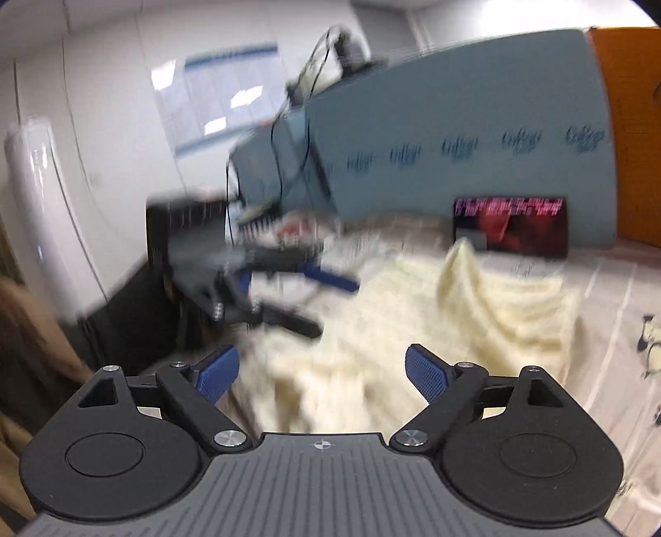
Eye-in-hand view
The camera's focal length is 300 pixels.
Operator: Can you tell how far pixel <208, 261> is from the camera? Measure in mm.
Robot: 270 mm
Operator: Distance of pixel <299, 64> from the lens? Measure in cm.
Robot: 241 cm
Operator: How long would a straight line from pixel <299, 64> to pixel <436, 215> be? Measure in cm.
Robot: 277 cm
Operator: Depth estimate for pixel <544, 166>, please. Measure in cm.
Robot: 28 cm
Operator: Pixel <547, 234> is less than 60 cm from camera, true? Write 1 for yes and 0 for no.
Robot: 1
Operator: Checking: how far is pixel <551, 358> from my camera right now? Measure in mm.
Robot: 149 mm
